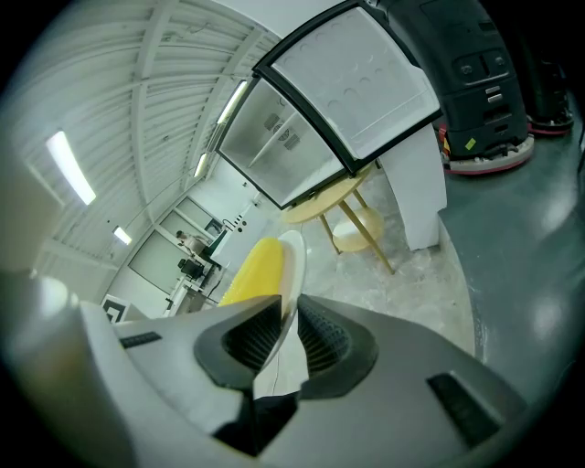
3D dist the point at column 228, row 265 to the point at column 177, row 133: 3.0 metres
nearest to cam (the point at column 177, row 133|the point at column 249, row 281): the point at column 249, row 281
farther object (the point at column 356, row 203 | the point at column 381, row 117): the point at column 356, row 203
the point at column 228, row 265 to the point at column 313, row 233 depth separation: 1.0 metres
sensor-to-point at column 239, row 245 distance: 2.6 metres
